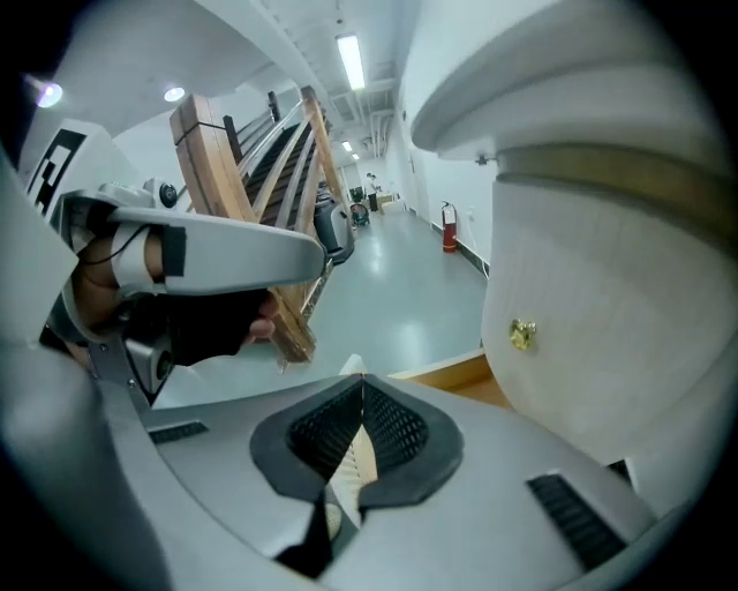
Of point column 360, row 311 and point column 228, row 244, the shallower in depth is point column 228, row 244.
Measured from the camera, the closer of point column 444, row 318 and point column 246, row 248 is point column 246, row 248.
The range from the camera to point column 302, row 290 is 1.254 m.
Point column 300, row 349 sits 0.876 m from the camera.
